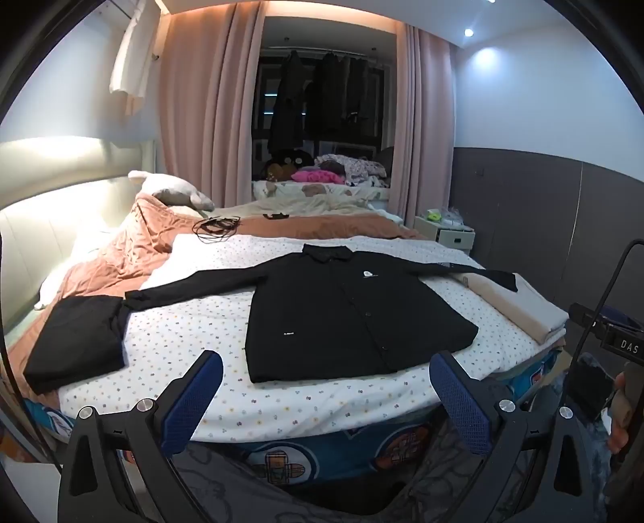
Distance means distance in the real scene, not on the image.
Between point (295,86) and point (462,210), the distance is 6 feet.
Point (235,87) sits 4 feet from the camera.
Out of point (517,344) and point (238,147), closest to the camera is point (517,344).
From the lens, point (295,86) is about 5 feet away.
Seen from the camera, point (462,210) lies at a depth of 6 feet.
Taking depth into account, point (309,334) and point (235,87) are 6 feet apart.
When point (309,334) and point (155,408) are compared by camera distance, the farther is point (309,334).
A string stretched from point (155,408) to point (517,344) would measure 2 feet.
